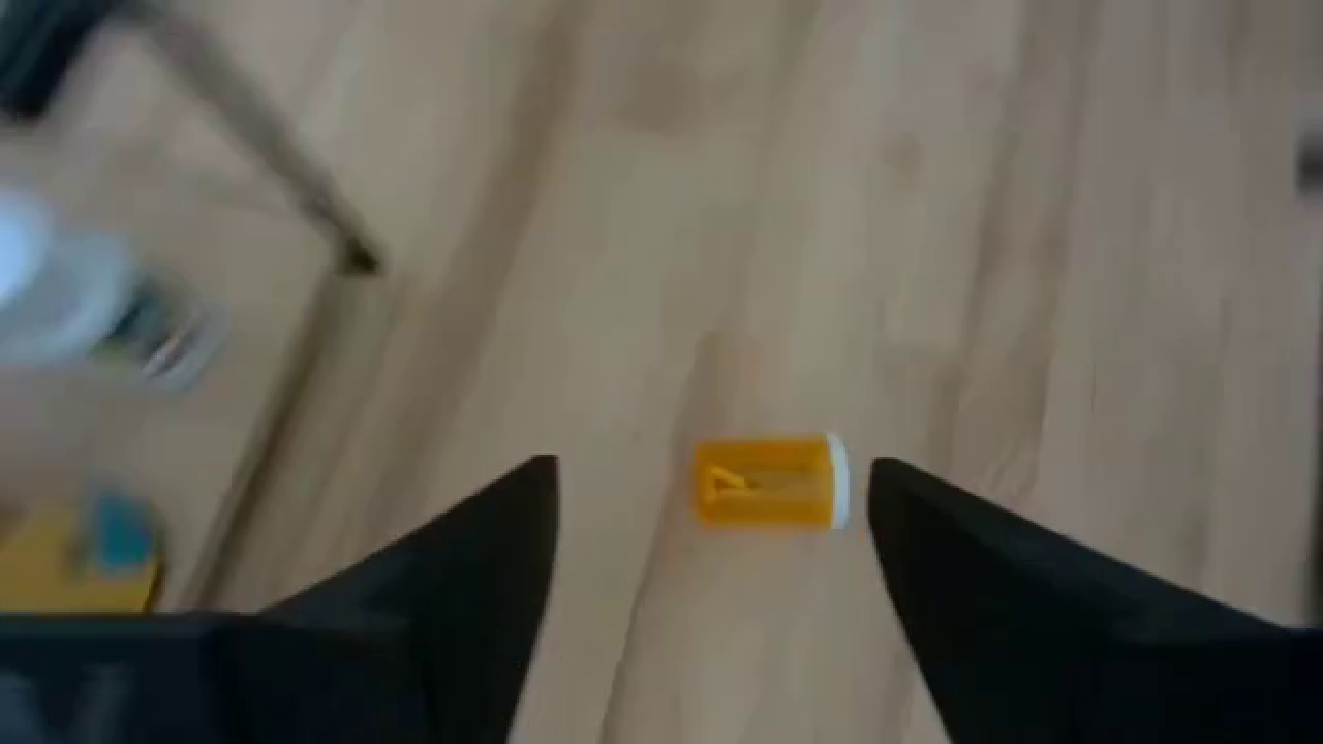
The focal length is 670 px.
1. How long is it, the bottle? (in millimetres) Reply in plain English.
The overall length of the bottle works out to 73 millimeters.
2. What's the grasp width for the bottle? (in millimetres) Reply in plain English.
The real-world width of the bottle is close to 42 millimeters.
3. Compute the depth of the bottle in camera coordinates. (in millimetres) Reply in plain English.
The bottle sits 309 millimeters from the camera.
